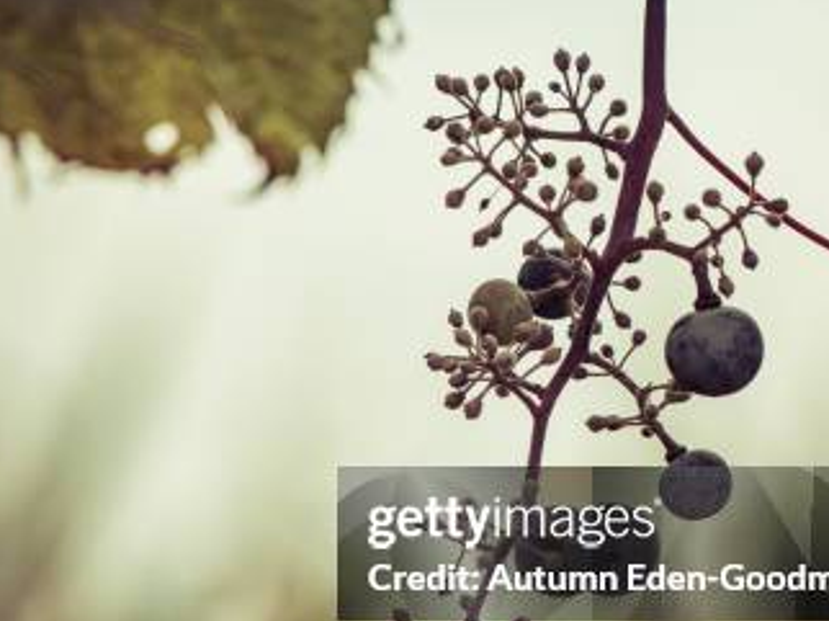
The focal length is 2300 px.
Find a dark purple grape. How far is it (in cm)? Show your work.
Location: (714, 351)
Opposite edges: (668, 364), (763, 341)
Span in the image = sqrt((763 - 668)**2 + (364 - 341)**2) = 98 px
True span ~ 1.3 cm
Distance = focal length * true span / span in the image = 2300 * 1.3 / 98 = 30.5 cm
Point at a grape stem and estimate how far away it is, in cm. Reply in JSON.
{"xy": [606, 264], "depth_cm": 29.7}
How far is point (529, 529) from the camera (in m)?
0.30
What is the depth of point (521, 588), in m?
0.31
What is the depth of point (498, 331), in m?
0.32
